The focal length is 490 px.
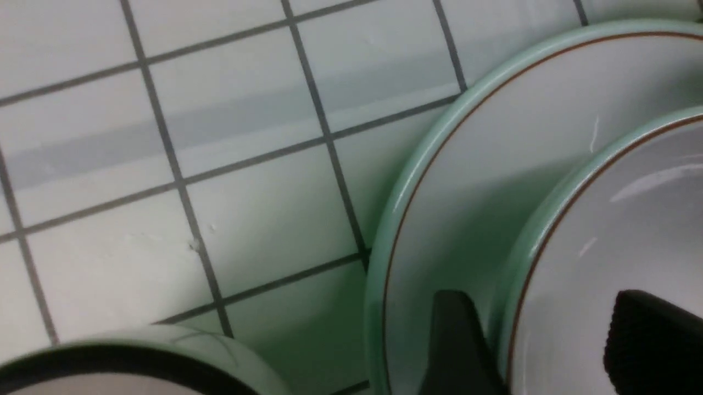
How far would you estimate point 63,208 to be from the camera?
0.146 metres

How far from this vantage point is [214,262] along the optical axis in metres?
0.151

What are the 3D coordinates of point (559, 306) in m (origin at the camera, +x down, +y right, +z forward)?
(0.032, 0.065, 0.156)

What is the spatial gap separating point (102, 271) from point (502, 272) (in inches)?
4.75

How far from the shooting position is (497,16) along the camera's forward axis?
16.3cm

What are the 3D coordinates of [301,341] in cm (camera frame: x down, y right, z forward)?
(4.3, -1.6, 15.3)

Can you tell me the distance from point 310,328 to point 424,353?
35mm

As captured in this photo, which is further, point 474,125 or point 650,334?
point 474,125

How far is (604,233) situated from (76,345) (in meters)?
0.145

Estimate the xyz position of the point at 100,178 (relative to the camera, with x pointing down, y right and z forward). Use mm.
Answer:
(-8, -75, 148)

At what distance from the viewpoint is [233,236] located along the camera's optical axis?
0.498 ft

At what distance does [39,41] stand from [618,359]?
17.7 centimetres

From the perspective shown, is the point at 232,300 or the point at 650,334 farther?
the point at 232,300

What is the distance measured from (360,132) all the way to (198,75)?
53mm

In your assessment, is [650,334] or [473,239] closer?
[650,334]

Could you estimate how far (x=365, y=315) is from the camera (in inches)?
5.64

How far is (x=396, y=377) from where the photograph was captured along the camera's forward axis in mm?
141

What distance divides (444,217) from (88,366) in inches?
3.93

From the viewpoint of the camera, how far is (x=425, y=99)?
0.160 meters

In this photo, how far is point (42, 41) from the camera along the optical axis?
0.482 ft

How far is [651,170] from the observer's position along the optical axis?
0.492 feet
